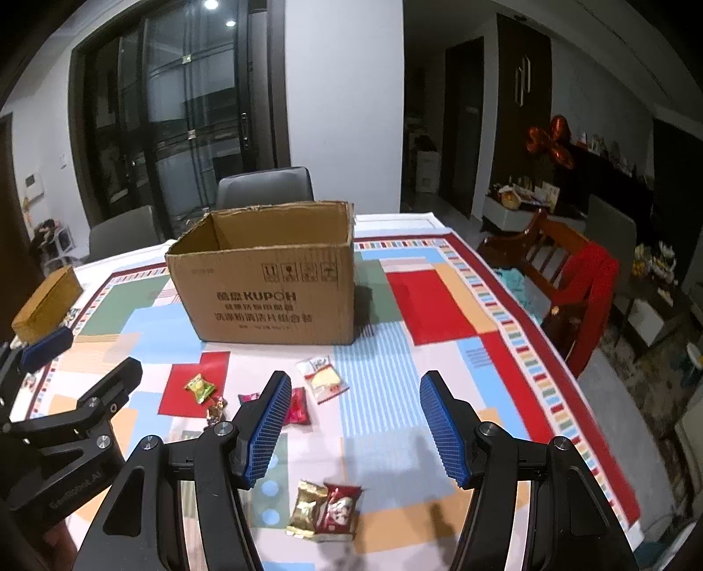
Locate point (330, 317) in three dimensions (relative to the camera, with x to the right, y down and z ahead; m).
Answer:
(-0.029, 0.018, 0.323)

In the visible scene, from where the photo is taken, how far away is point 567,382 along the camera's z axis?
11.10 inches

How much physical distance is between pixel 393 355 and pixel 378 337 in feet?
0.121

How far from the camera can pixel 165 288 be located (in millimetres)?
481

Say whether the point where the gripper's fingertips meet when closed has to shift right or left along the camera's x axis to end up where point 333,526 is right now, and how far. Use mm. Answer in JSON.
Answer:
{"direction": "left", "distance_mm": 20}

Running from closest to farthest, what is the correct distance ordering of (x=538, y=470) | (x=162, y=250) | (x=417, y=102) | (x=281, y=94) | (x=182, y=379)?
(x=538, y=470)
(x=182, y=379)
(x=162, y=250)
(x=281, y=94)
(x=417, y=102)

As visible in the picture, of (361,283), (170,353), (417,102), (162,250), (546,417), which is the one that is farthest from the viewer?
(417,102)

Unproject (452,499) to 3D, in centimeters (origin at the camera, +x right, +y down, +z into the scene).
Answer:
(9.2, 18.7, 19.6)

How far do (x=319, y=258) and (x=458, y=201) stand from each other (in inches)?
123.47

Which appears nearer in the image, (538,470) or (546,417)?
(538,470)

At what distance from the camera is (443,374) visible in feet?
1.039

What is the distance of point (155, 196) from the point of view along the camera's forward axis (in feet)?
4.174

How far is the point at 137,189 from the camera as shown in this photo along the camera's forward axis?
49.30 inches

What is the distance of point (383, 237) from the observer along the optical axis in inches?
24.58

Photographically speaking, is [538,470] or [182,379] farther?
[182,379]

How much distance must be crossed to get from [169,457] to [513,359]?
38.6cm

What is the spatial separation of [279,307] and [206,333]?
0.444ft

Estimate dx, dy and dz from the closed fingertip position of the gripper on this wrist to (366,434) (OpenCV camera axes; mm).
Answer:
(10, 101, 131)

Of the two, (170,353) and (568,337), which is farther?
(568,337)

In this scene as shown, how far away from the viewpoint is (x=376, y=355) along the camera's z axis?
34.4cm

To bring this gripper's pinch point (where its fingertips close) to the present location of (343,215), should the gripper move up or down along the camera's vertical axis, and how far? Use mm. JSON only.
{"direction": "up", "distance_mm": 165}

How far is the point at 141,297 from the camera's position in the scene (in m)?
0.459

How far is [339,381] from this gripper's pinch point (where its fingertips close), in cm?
18.6

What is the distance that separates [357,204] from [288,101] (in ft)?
2.278

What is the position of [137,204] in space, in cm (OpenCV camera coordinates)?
(-148.8, -66.8, 131.3)

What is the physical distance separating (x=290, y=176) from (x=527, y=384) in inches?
37.20

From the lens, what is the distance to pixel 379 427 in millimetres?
267
